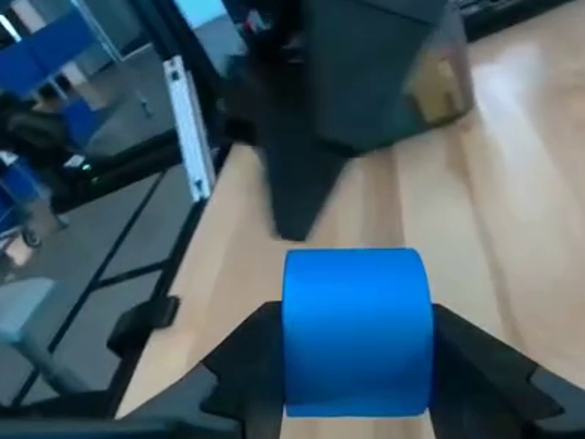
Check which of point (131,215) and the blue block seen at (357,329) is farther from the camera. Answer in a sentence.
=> Between point (131,215) and the blue block seen at (357,329), the object deeper in the scene is point (131,215).
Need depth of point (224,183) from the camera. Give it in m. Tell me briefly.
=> Point (224,183) is at a depth of 0.479 metres.
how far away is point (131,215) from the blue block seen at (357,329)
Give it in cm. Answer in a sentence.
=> A string stretched from the blue block seen at (357,329) to point (131,215) would measure 308.2 centimetres.
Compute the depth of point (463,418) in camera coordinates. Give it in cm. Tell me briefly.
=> The camera is separated from point (463,418) by 7.8 centimetres.
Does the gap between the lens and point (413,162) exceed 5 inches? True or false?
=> True
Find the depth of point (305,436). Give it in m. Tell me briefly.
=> Along the camera's viewing axis, point (305,436) is 0.215 metres out.
